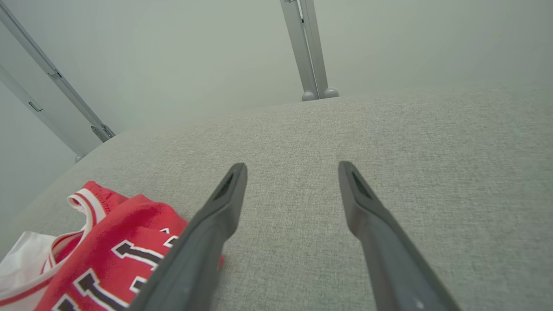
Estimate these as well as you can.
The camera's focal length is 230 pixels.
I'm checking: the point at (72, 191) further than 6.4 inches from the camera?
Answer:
yes
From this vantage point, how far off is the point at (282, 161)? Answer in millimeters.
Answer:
~248 millimeters
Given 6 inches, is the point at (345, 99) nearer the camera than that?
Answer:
no
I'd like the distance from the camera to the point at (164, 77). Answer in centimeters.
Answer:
~78.7 centimeters
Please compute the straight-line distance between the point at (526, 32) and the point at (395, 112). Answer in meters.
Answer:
~0.455 meters
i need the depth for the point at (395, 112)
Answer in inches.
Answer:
~10.4 inches
